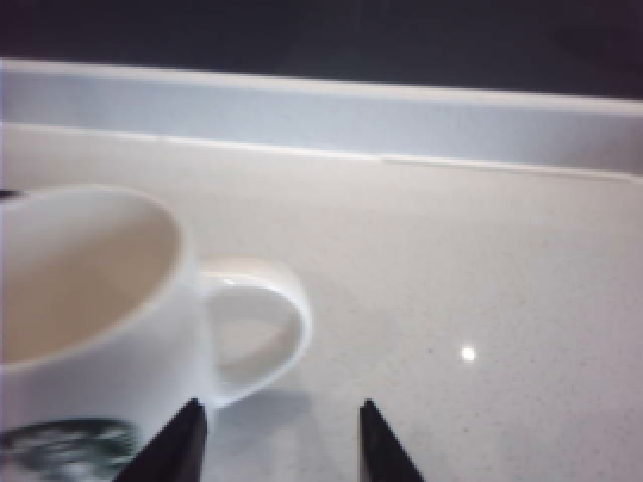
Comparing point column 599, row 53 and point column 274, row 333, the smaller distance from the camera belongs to point column 274, row 333.
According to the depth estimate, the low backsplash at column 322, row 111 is 36.4 cm from the camera.
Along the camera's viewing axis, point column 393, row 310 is 24.7 cm out.
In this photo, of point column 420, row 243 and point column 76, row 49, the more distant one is point column 76, row 49.
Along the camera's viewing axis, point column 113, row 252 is 17.8 cm out.
